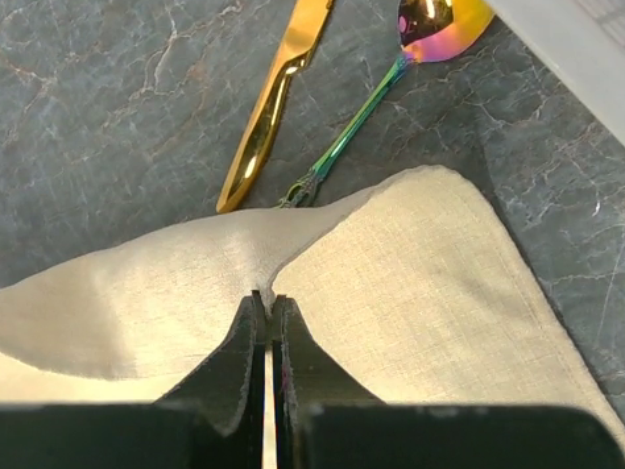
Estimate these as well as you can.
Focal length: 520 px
Tell me how much more distant pixel (269, 87) is than pixel (460, 38). (in inches) Roughly is fine.
Answer:
2 inches
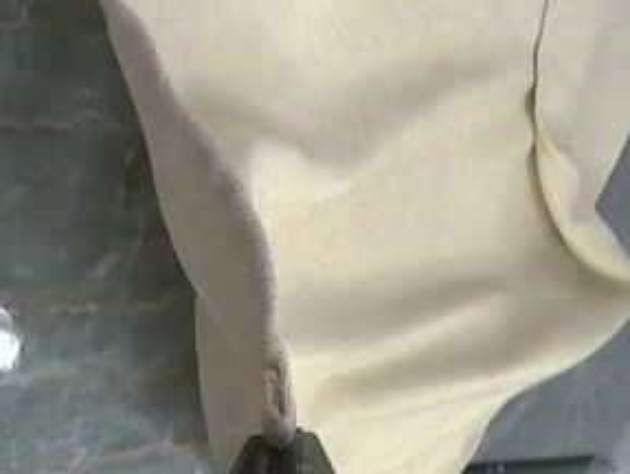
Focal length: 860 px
Tell me how much more distant pixel (576, 404) is than pixel (578, 334). (in inches) Roughly is fine.
Answer:
9 inches
